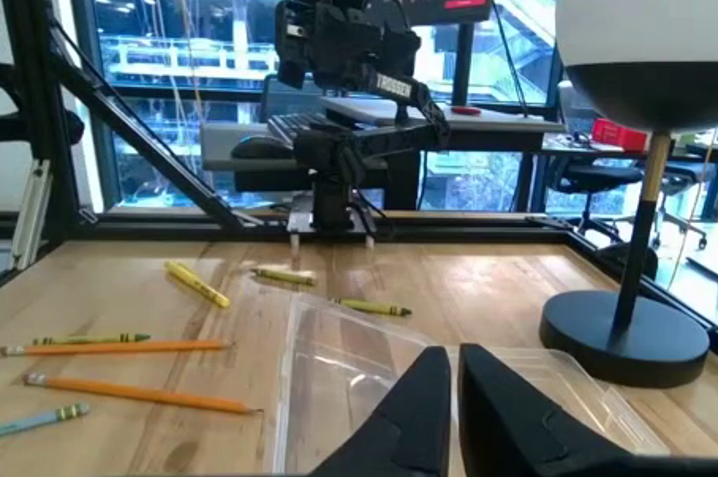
To push the orange pencil @ [37, 379] aside, should the gripper travel along the right or left part of the frame? left
The orange pencil @ [37, 379] would fall on which page of a book spread, left or right, if the image is printed mirrored? right
